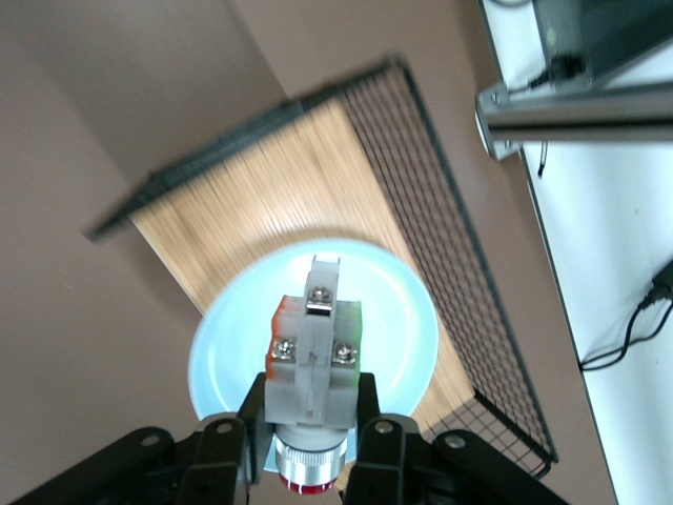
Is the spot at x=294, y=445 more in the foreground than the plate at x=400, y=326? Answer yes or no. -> Yes
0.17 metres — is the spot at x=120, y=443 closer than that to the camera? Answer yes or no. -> Yes
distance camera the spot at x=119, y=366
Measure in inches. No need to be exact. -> About 17 inches
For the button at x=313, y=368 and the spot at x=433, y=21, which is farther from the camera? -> The spot at x=433, y=21
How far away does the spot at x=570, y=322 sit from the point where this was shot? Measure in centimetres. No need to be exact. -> About 63 centimetres
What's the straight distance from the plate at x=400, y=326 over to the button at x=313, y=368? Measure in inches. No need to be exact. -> About 8 inches
